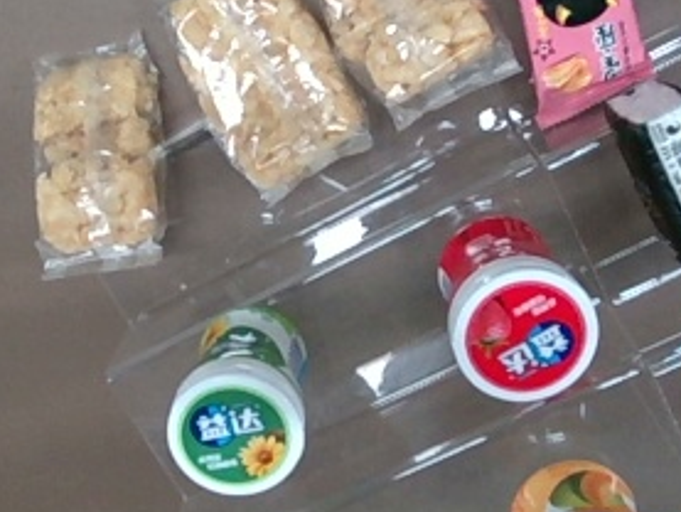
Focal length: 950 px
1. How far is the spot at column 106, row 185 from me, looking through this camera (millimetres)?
Around 470 millimetres.
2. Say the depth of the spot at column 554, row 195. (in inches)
Around 17 inches.
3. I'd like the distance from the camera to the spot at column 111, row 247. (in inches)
Around 19 inches.
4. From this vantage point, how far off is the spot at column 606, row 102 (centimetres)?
Around 41 centimetres.
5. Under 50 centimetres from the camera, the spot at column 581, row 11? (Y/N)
Y.
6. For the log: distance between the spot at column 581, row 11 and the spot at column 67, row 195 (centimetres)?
Around 26 centimetres.
